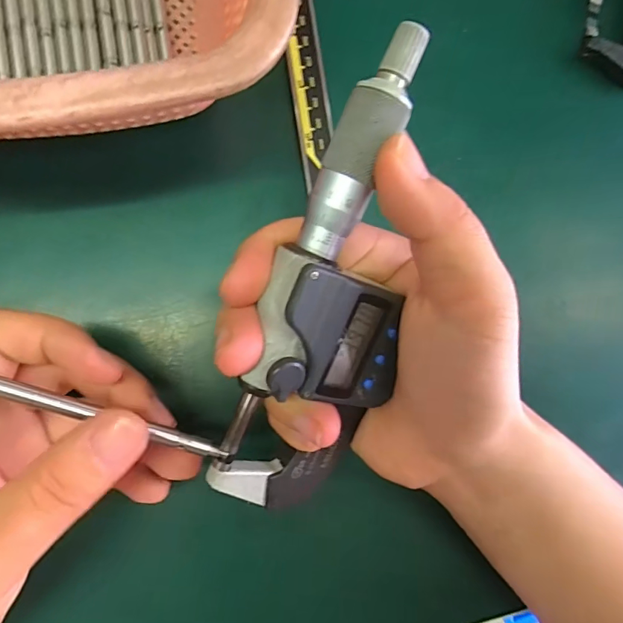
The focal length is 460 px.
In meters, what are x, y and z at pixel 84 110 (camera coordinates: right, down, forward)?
(-0.066, -0.058, 0.134)

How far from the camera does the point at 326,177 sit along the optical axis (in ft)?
0.440

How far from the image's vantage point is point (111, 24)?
19.3cm

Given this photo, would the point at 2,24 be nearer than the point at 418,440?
No

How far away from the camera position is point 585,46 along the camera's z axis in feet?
0.777

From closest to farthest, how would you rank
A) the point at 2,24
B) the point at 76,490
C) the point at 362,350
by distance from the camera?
the point at 76,490 → the point at 362,350 → the point at 2,24

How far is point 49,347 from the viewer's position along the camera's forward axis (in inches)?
5.69

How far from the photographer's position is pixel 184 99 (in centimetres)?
14.0

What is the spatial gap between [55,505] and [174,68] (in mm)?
129

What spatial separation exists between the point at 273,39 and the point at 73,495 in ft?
0.485

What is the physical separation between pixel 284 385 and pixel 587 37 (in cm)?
24.1

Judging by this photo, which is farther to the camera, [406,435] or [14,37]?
[14,37]

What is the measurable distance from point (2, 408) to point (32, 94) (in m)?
0.097

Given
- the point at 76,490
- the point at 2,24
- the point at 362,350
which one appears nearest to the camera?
the point at 76,490

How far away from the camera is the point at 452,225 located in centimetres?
12.5

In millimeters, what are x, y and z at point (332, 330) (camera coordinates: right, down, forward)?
(6, 6, 140)

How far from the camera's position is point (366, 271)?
0.159 metres

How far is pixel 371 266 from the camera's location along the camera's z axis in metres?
0.158

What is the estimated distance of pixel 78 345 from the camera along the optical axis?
14.6 centimetres

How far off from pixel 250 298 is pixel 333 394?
42 millimetres

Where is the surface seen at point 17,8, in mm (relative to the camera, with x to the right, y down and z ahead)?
(-121, -125, 191)

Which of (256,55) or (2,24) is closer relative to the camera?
(256,55)
